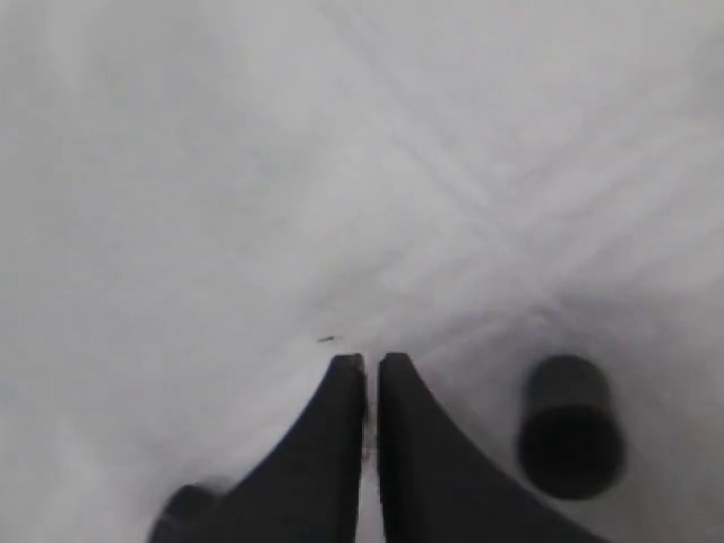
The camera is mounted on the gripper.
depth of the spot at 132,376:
7in
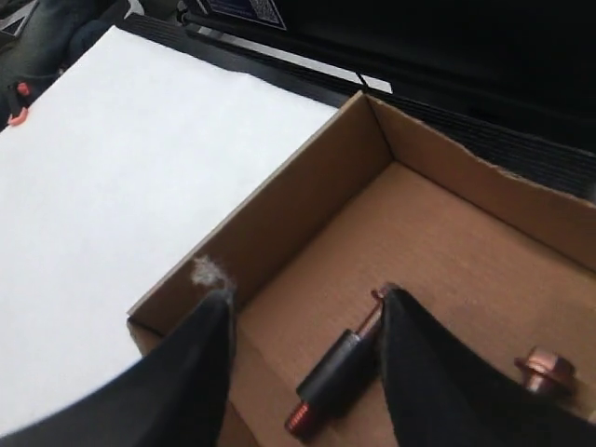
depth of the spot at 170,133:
14in
